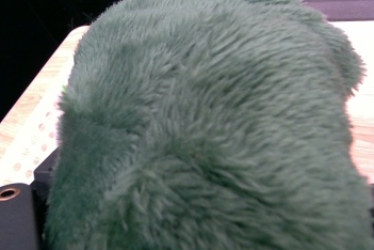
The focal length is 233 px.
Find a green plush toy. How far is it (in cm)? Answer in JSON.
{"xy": [214, 133], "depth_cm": 5.5}
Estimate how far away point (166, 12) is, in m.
0.070
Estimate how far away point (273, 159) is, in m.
0.051
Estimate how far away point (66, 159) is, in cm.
6.7
